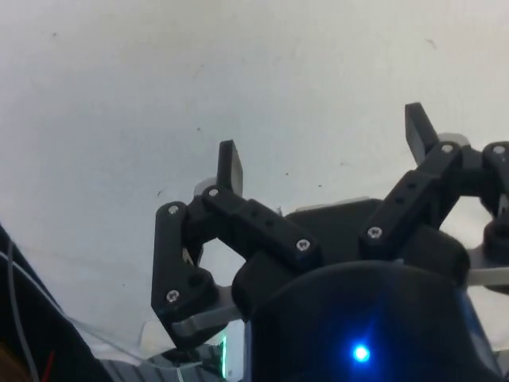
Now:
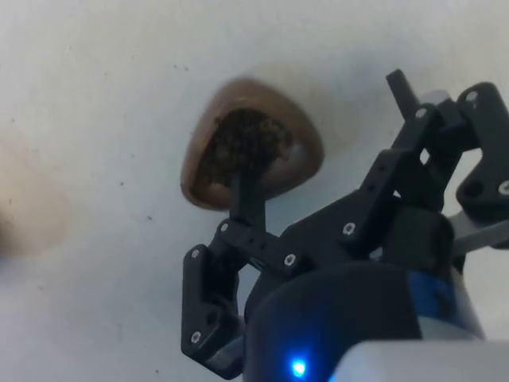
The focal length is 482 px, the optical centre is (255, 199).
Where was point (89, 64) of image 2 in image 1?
out of view
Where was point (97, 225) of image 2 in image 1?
out of view
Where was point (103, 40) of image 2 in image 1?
out of view
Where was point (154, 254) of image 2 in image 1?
out of view
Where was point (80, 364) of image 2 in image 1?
[136, 98]
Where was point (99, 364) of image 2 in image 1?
[153, 105]
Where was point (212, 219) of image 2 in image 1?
out of view
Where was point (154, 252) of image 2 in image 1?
out of view
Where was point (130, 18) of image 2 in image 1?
out of view
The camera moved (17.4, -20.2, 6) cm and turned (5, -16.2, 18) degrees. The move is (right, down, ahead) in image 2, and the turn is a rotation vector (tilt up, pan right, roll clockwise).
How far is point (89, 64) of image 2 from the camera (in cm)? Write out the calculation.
Match in image 1: out of view, so can't triangulate
Estimated depth ≈ 27.6 cm
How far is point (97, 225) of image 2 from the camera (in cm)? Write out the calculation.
Match in image 1: out of view, so can't triangulate
Estimated depth ≈ 35.7 cm
